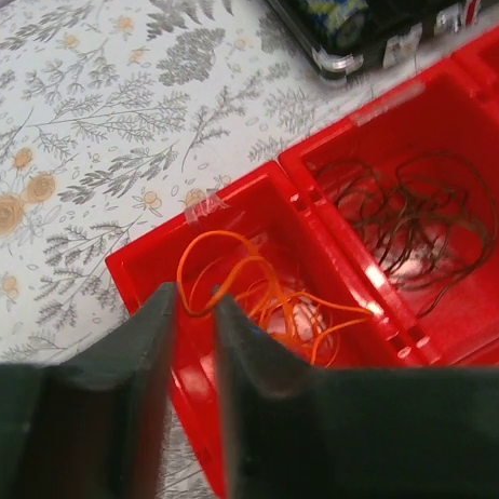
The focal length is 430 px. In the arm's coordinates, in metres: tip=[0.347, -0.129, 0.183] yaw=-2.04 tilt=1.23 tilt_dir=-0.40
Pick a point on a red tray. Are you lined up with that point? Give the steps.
Red tray: pixel (493, 320)
Spot straight below the gripper: (239, 346)
Error right in the image ≈ 0.164 m
Error up in the image ≈ 0.013 m
Image right, in the arm's axes = (cos(yaw), sin(yaw)) = (cos(-2.04), sin(-2.04)) = (-0.452, -0.892)
Image up, in the arm's axes = (-sin(yaw), cos(yaw)) = (0.892, -0.452)
Move = error right × image right + error up × image up = 0.164 × (-0.452, -0.892) + 0.013 × (0.892, -0.452) = (-0.063, -0.152) m
New position = tip + move = (0.347, -0.129) + (-0.063, -0.152) = (0.284, -0.281) m
Length of the move = √((-0.063)² + (-0.152)²) = 0.165 m
Lined up (within 0.02 m)? 0.165 ≥ 0.02, so no
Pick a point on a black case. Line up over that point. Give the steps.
Black case: pixel (408, 15)
Spot straight below the gripper: (239, 346)
Error right in the image ≈ 0.134 m
Error up in the image ≈ 0.226 m
Image right, in the arm's axes = (cos(yaw), sin(yaw)) = (cos(-2.04), sin(-2.04)) = (-0.452, -0.892)
Image up, in the arm's axes = (-sin(yaw), cos(yaw)) = (0.892, -0.452)
Move = error right × image right + error up × image up = 0.134 × (-0.452, -0.892) + 0.226 × (0.892, -0.452) = (0.141, -0.222) m
New position = tip + move = (0.347, -0.129) + (0.141, -0.222) = (0.488, -0.351) m
Length of the move = √(0.141² + (-0.222)²) = 0.263 m
Lined up already (within 0.02 m)? 0.263 ≥ 0.02, so no
